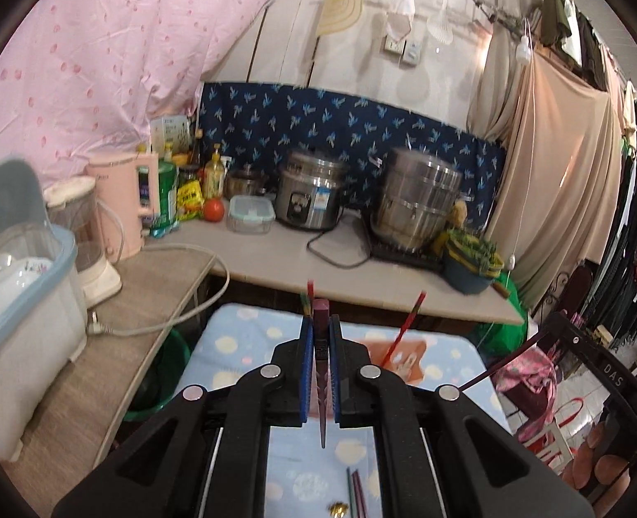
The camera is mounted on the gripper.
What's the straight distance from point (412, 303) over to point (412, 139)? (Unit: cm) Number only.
72.1
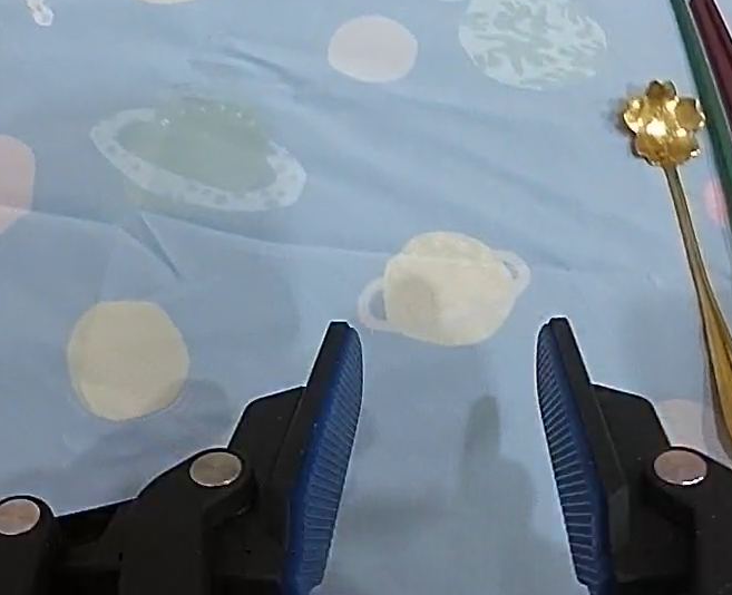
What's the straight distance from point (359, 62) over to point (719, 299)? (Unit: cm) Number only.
13.6
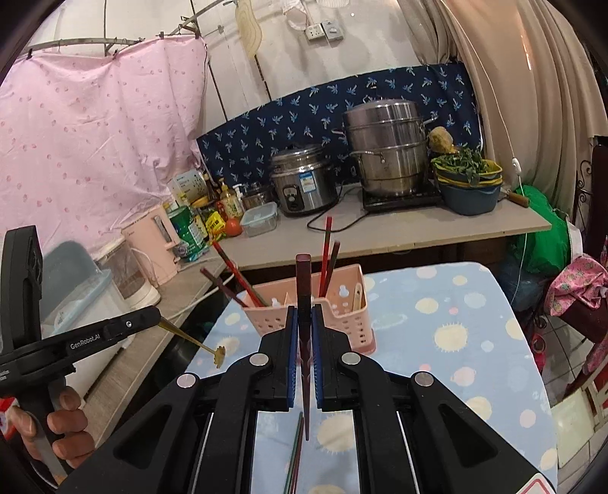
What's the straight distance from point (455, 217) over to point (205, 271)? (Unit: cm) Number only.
68.2
